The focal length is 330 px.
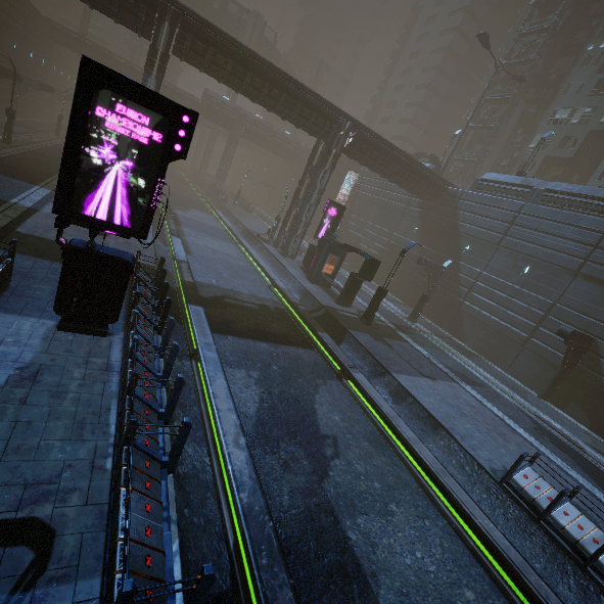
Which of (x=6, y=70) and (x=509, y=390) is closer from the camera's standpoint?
(x=509, y=390)

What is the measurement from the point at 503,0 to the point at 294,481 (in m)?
81.6

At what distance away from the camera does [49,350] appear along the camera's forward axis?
7.37 meters

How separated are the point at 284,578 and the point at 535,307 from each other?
25555mm

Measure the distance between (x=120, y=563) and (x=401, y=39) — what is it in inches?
3490

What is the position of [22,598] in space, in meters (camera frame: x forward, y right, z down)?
(3.72, -3.26, 3.46)

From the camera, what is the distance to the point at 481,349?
87.3 ft

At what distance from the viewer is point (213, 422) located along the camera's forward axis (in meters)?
8.72

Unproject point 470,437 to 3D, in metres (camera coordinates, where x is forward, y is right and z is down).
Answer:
(12.43, 6.33, 5.12)

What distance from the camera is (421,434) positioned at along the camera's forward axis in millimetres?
12495

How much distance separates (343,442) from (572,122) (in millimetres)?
47020

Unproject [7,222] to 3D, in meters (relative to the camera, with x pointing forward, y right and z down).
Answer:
(12.35, -11.36, -3.07)

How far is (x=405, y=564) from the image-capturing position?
760cm

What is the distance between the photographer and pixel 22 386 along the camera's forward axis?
20.4 ft

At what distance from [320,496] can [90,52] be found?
194 feet

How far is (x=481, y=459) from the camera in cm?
1131

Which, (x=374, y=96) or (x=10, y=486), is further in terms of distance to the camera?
(x=374, y=96)

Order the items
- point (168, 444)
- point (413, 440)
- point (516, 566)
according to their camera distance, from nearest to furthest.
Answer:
point (168, 444)
point (516, 566)
point (413, 440)

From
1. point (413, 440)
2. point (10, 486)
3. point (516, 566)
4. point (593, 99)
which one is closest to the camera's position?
point (10, 486)

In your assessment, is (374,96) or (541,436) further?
(374,96)

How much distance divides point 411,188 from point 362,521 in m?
30.2

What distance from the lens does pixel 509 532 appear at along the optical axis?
954cm

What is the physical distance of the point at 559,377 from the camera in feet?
70.9
